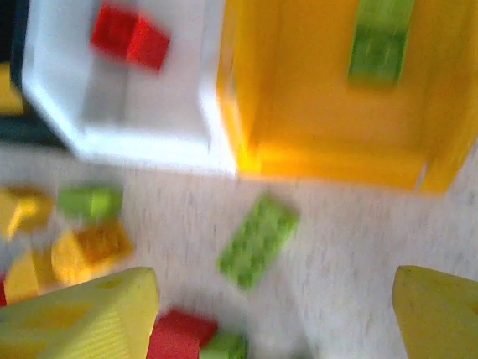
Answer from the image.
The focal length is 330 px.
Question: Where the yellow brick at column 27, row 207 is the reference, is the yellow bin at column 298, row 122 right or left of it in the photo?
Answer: Right

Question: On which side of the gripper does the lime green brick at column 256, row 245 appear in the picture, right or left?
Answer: Left

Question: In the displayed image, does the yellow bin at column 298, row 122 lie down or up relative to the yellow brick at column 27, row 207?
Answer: Up

